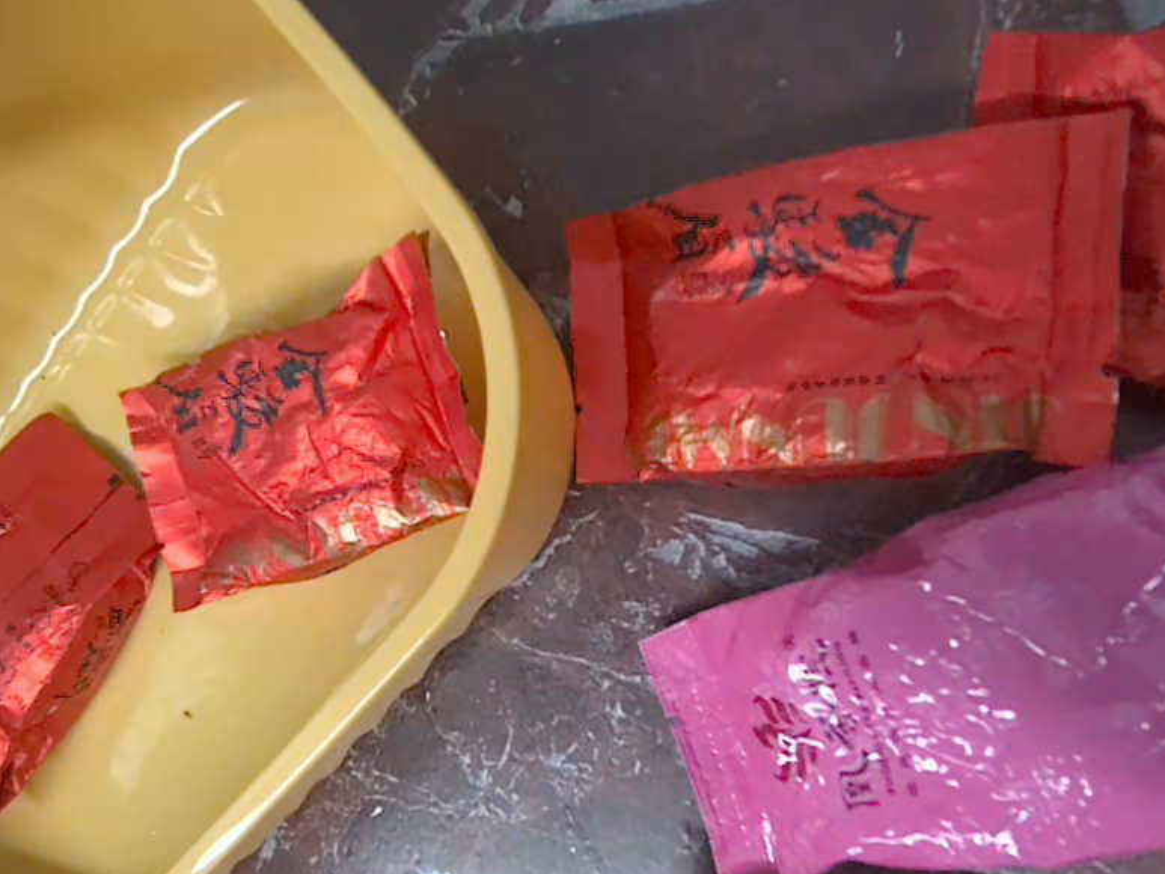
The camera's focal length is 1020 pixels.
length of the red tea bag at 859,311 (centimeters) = 10
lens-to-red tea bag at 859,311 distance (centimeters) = 18
